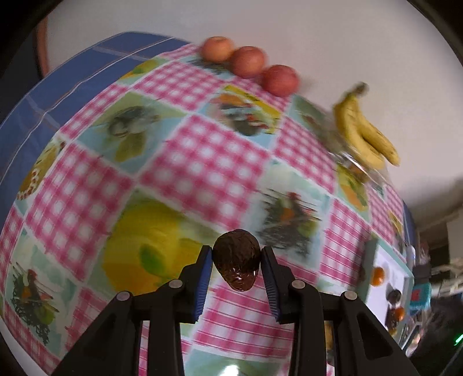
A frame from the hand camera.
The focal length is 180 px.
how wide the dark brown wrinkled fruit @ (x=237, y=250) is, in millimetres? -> 32 mm.
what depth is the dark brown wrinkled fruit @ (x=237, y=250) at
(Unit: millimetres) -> 108 mm.
